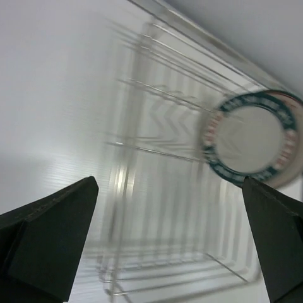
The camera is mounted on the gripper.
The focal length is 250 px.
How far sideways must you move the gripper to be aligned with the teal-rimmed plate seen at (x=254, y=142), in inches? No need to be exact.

It's 6 in to the right.

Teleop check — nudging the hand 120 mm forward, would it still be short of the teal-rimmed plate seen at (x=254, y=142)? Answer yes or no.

Yes

